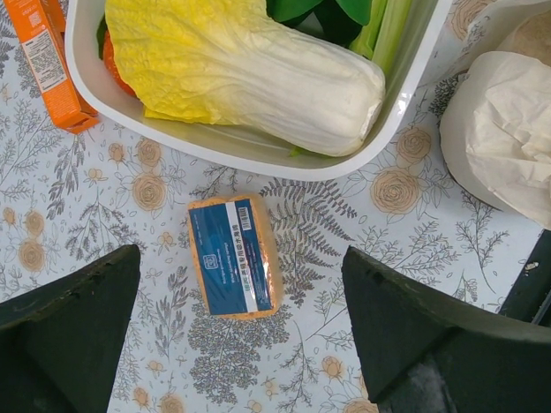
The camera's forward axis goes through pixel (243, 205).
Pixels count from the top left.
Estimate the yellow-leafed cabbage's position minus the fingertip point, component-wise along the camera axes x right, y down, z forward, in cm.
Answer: [-1.6, -11.6, 11.6]
